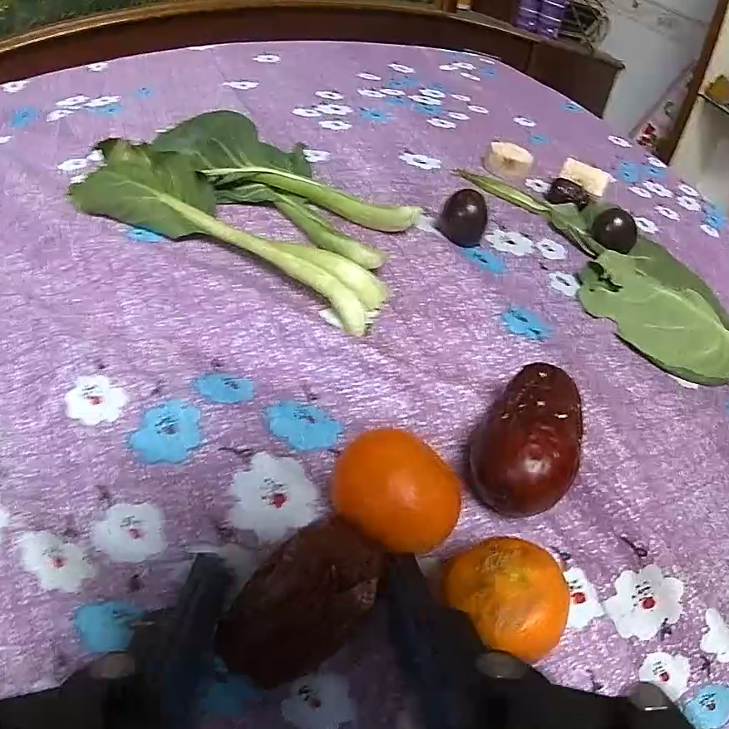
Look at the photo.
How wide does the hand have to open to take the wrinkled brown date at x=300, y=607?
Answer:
Around 2.6 centimeters, I'd say.
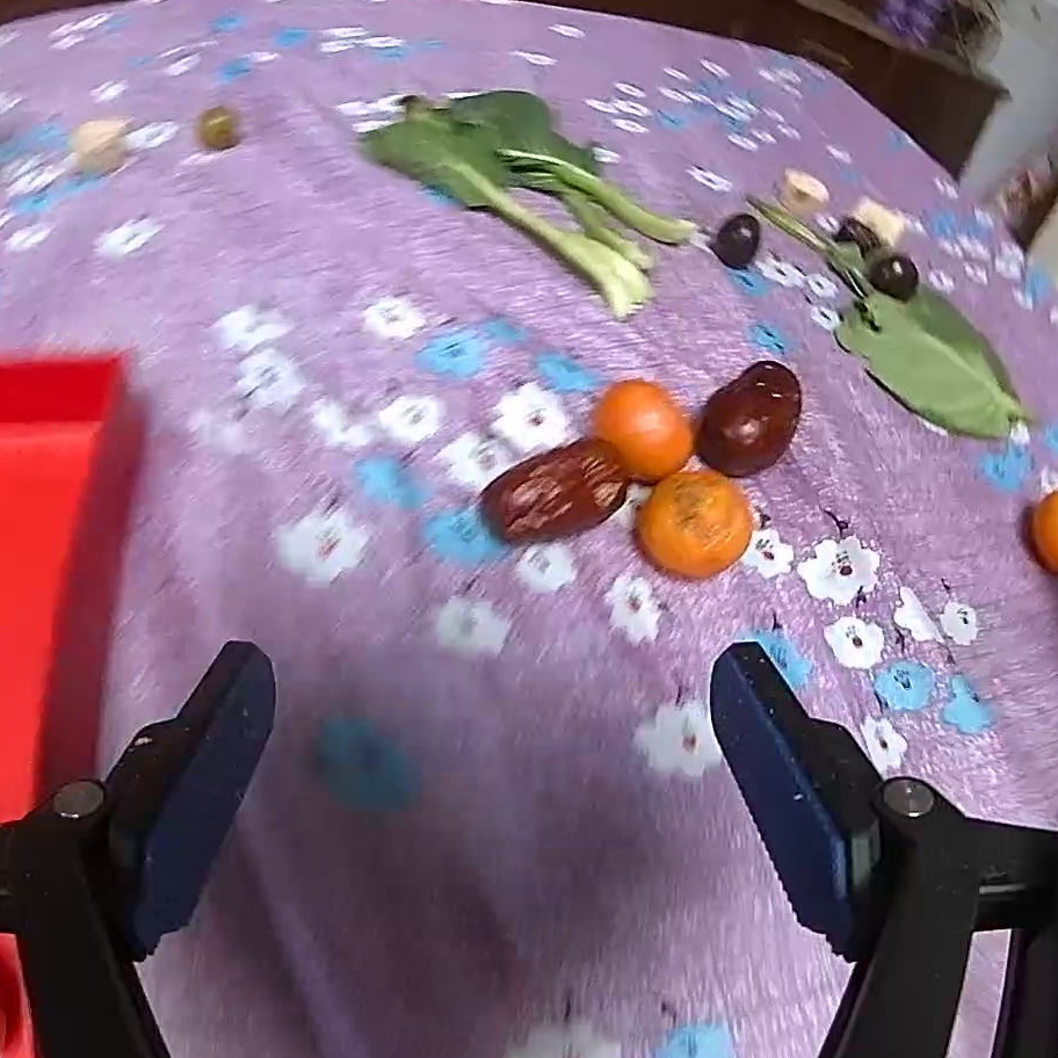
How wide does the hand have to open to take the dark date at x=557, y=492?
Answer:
Around 2.4 centimeters, I'd say.
